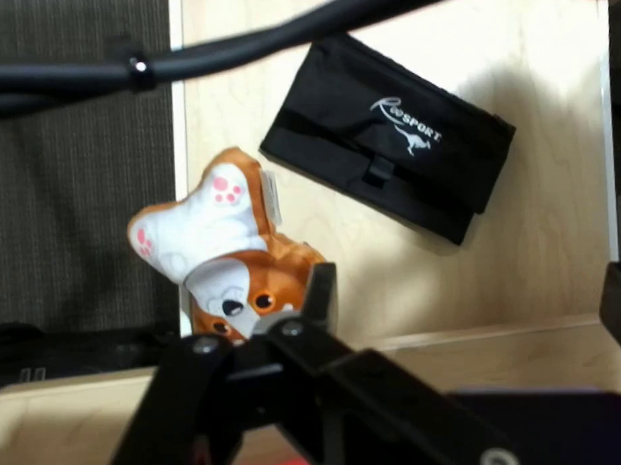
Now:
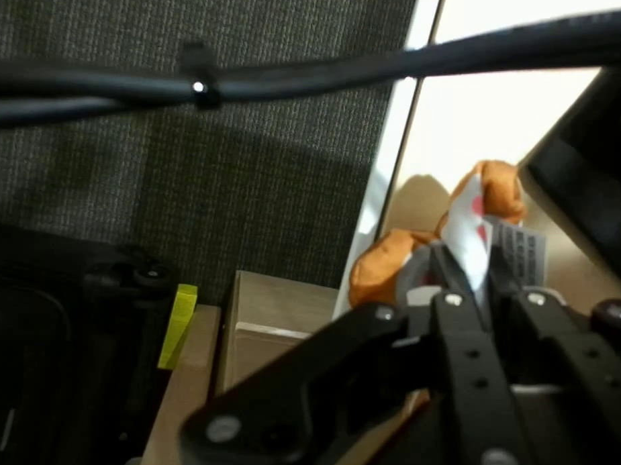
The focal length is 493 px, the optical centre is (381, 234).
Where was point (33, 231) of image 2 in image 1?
[82, 332]
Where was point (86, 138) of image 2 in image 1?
[104, 249]
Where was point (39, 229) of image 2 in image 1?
[86, 330]
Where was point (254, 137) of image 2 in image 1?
hidden
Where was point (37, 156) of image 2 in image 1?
[72, 273]
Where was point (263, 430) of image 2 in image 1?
on the gripper
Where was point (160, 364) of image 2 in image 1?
hidden
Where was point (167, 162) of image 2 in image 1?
hidden
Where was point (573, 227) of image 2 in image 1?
[306, 172]
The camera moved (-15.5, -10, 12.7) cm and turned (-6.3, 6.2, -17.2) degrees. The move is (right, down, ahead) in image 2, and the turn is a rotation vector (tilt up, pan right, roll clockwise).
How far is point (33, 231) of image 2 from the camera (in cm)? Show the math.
Match in image 1: (82, 332)
Lens distortion: small
With the camera's turn undone = (82, 332) rotated by (6.3, -6.2, 17.2) degrees = (-3, 176)
Disparity in y = 176 - 231 = -55 px
Pixels from centre = 176 - 234 = -58 px
Depth = (focal length · move down - pixels from centre · move ahead) / disparity = (493 · (-10) - (-58) · 12.7) / (-55) = (-4930 - (-736.6)) / (-55) = -4193.4 / (-55) = 76.2 cm
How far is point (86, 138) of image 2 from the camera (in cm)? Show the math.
Match in image 1: (104, 249)
Lens distortion: small
With the camera's turn undone = (104, 249) rotated by (6.3, -6.2, 17.2) degrees = (43, 96)
Disparity in x = 43 - 86 = -43 px
Pixels from centre = 43 - 381 = -338 px
Depth = (focal length · move right - pixels from centre · move ahead) / disparity = (493 · (-15.5) - (-338) · 12.7) / (-43) = (-7641.5 - (-4292.6)) / (-43) = -3348.9 / (-43) = 77.9 cm
